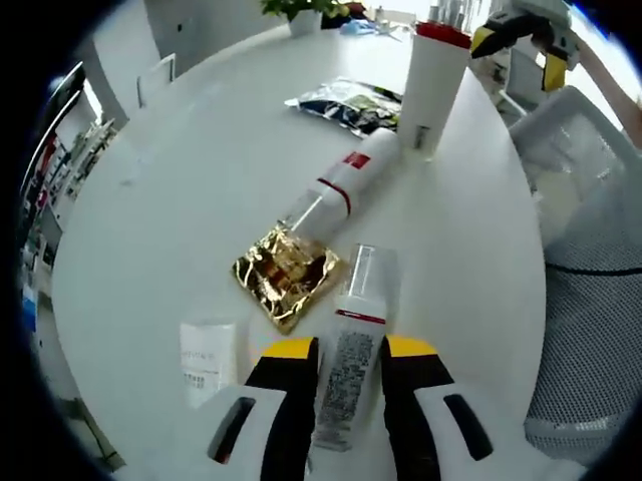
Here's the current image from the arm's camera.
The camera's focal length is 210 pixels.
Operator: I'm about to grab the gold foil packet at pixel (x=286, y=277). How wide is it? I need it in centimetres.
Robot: 5.8 cm
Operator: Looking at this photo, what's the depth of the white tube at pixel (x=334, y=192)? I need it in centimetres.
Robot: 13.2 cm
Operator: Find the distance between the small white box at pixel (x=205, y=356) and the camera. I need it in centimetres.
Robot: 10.5 cm
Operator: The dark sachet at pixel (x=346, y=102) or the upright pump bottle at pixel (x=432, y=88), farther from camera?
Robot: the dark sachet
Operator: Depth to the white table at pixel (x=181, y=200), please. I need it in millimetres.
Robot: 173 mm
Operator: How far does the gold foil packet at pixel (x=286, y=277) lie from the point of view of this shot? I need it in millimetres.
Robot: 138 mm
